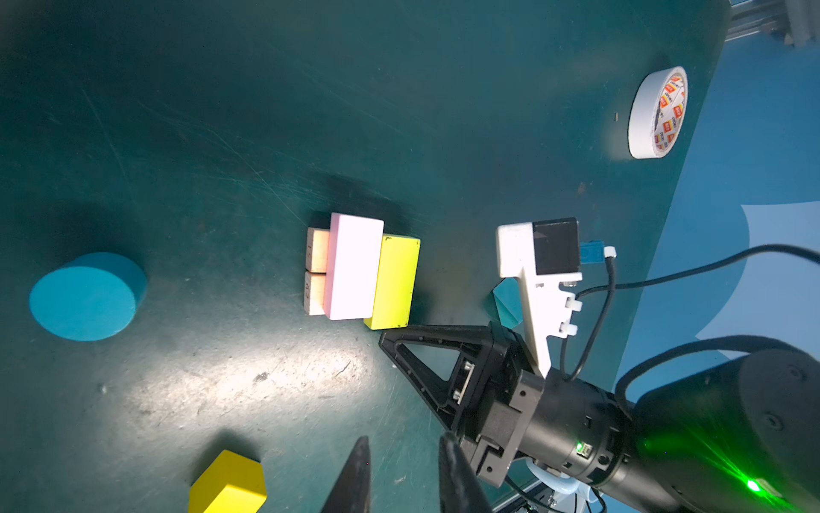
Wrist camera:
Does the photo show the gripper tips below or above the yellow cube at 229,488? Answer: above
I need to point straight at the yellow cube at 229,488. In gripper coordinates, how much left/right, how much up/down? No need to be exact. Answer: 0.10m to the left / 0.09m down
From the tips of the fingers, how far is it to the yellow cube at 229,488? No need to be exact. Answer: about 0.14m
